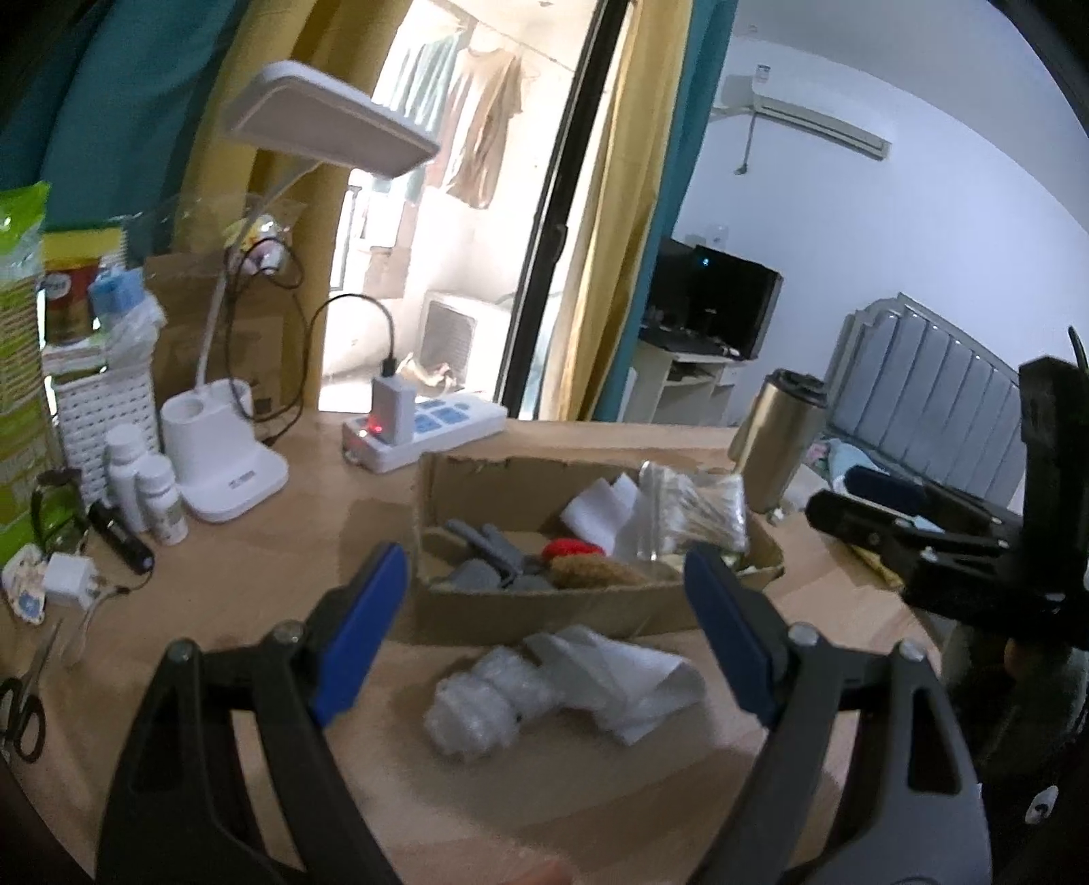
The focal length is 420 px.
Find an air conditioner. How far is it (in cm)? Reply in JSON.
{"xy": [463, 333], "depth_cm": 238.7}
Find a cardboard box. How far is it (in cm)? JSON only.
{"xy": [523, 495], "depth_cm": 32.5}
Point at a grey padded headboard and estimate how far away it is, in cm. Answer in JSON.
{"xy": [894, 385], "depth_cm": 155.9}
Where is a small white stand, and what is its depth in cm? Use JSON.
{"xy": [224, 471], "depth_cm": 27.6}
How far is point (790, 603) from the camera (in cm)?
32.0
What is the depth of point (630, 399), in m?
1.41
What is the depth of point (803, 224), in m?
1.64
